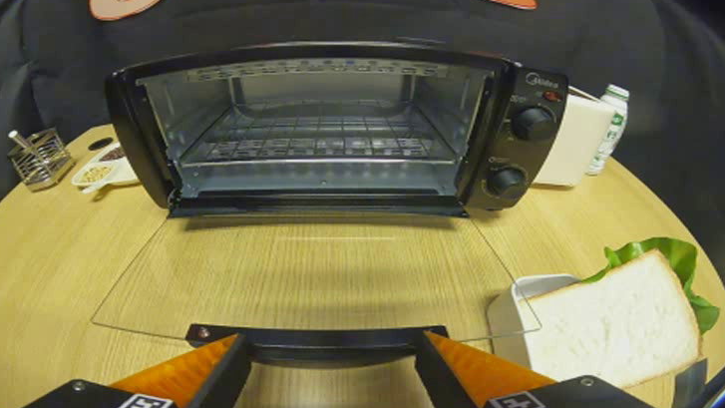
From the lens, the white box near (574,142) is about 35 centimetres away.
Between the small white dish near (101,171) and pixel (72,272), the nearer to the camera turns out to be pixel (72,272).
Pixel (254,195) is at a depth of 31 centimetres.
The toaster oven door near (311,272) appears at a camera distance of 27 centimetres.
In camera coordinates, pixel (502,226) has a depth of 34 centimetres.
